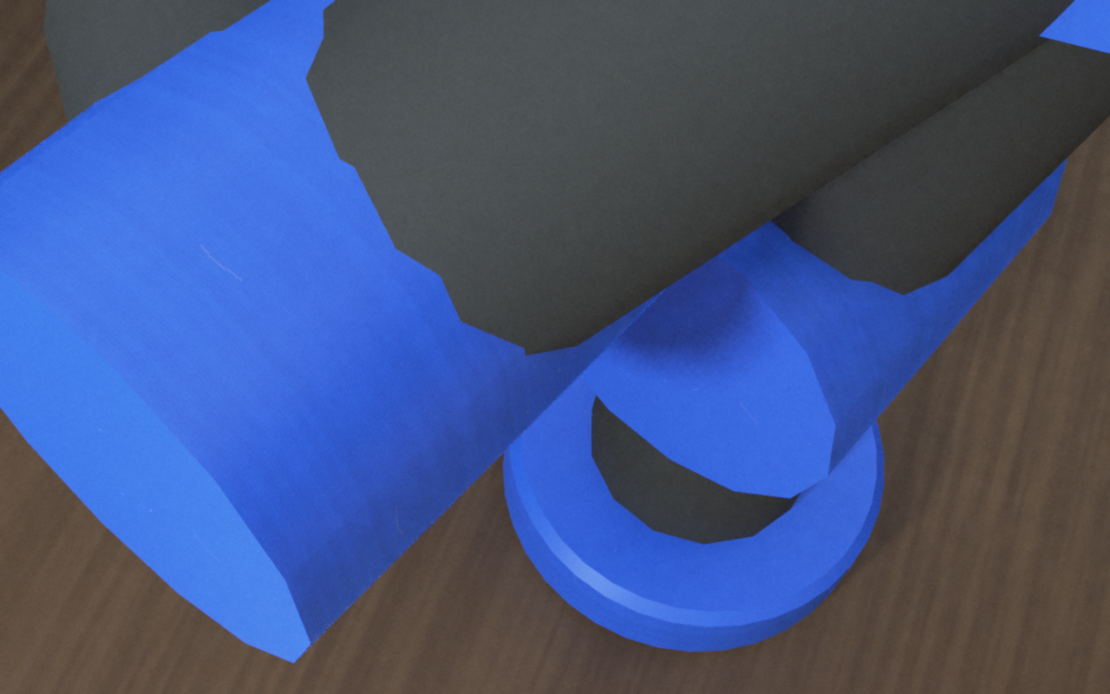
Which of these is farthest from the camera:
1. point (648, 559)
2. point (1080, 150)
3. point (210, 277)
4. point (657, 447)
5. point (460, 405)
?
point (1080, 150)

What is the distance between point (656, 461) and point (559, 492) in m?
0.053

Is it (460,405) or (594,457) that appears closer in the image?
(460,405)

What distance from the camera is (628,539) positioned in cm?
54.1

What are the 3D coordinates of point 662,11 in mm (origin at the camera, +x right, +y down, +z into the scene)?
(17, -53, 246)

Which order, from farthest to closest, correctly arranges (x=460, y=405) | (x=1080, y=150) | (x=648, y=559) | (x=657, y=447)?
(x=1080, y=150)
(x=648, y=559)
(x=657, y=447)
(x=460, y=405)

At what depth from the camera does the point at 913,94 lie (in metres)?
0.258

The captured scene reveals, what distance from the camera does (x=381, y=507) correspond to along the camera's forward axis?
27.3cm

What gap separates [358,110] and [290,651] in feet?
0.336

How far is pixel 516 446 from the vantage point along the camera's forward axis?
0.556m

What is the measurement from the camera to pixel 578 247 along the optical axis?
10.51 inches

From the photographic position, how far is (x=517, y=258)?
268 millimetres

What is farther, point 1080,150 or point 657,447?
point 1080,150

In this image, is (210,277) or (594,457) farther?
(594,457)

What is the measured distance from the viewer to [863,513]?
55.5 centimetres

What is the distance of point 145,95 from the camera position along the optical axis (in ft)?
0.914

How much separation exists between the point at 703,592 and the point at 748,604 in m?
0.016

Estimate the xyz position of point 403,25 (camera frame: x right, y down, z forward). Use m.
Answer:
(-0.026, -0.054, 0.265)

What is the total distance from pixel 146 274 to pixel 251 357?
2.1 cm

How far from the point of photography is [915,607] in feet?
1.896

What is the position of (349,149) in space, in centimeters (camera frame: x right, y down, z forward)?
(-3.5, -3.4, 26.6)

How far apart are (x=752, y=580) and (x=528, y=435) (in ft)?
0.306

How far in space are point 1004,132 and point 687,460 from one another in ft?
0.528
